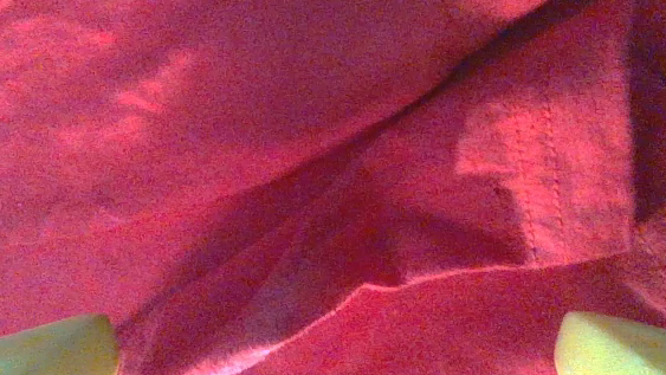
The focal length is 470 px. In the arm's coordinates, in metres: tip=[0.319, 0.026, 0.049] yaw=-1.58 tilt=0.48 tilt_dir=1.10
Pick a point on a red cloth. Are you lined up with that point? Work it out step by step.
Red cloth: at (253, 134)
Where the gripper would land: (370, 290)
Error right in the image ≈ -0.037 m
Error up in the image ≈ 0.034 m
Image right, in the arm's axes = (cos(yaw), sin(yaw)) = (cos(-1.58), sin(-1.58)) = (-0.009, -1.000)
Image up, in the arm's axes = (-sin(yaw), cos(yaw)) = (1.000, -0.009)
Move = error right × image right + error up × image up = -0.037 × (-0.009, -1.000) + 0.034 × (1.000, -0.009) = (0.034, 0.037) m
New position = tip + move = (0.319, 0.026) + (0.034, 0.037) = (0.353, 0.063) m
Length of the move = √(0.034² + 0.037²) = 0.050 m
Lined up (within 0.02 m)? 0.050 ≥ 0.02, so no
